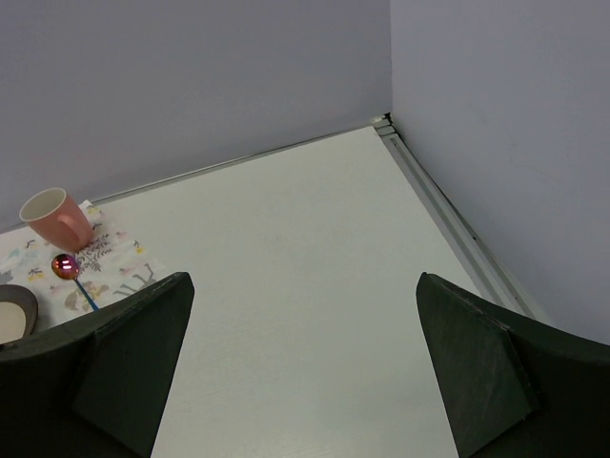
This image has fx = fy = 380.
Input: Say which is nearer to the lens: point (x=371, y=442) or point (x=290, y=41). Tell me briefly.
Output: Of point (x=371, y=442) and point (x=290, y=41), nearest the camera position is point (x=371, y=442).
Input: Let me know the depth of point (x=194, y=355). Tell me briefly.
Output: The z-distance from the camera to point (x=194, y=355) is 20.1 inches.
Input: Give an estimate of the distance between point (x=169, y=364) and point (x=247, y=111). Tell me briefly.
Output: Measured point to point, point (x=169, y=364) and point (x=247, y=111) are 26.7 inches apart.
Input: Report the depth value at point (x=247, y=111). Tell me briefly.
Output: Point (x=247, y=111) lies at roughly 29.3 inches from the camera.
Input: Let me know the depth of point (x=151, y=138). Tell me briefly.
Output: The z-distance from the camera to point (x=151, y=138) is 29.1 inches.
